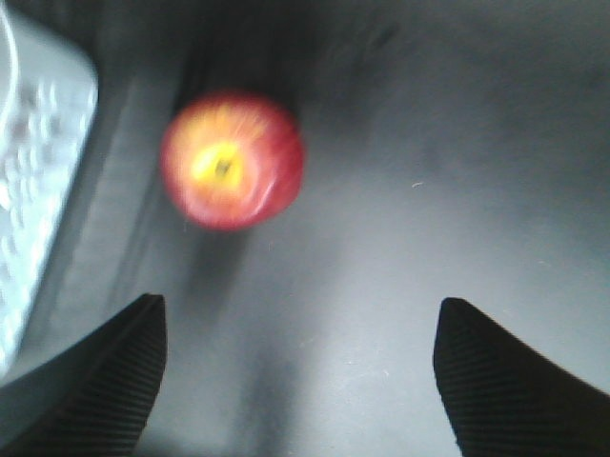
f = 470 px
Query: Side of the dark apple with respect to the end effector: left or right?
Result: Left.
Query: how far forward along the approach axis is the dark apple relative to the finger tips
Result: About 13.2 centimetres.
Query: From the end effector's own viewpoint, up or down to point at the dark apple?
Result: Up.
